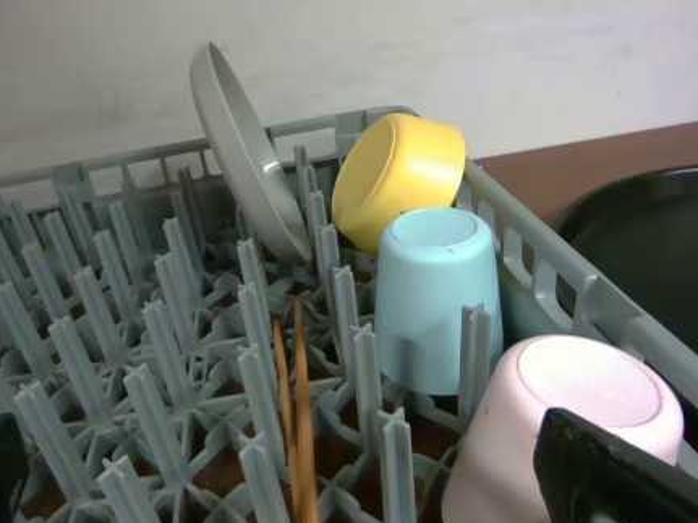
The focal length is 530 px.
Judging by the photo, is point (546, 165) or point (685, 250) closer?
point (685, 250)

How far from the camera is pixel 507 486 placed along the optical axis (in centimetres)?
19.2

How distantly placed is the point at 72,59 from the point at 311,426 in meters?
0.456

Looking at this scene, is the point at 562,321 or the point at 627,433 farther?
the point at 562,321

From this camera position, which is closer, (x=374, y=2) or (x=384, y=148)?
(x=384, y=148)

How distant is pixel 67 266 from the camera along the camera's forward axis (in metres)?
0.443

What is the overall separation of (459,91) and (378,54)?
0.104 metres

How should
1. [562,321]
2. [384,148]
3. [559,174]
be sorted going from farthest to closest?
[559,174], [384,148], [562,321]

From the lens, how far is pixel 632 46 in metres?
0.614

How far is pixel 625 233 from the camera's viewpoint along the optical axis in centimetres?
46.3

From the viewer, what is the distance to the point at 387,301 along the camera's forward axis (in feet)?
0.953

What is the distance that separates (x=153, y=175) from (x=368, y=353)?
35.9 cm

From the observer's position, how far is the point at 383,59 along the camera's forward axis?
0.570m

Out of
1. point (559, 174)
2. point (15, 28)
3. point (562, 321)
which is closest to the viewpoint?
point (562, 321)

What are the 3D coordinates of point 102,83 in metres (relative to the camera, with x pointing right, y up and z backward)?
(-0.260, 0.189, -0.525)

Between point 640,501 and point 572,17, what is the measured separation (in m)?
0.621

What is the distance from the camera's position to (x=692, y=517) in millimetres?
66

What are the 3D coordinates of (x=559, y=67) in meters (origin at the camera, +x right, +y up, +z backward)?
(0.231, 0.216, -0.611)

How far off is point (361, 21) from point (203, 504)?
479 millimetres

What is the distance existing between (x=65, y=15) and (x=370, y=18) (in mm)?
309

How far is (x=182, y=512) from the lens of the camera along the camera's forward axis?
254 millimetres

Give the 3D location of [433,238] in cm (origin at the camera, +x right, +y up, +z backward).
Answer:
(4.2, 1.2, -27.5)

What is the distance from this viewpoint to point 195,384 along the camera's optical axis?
331 mm
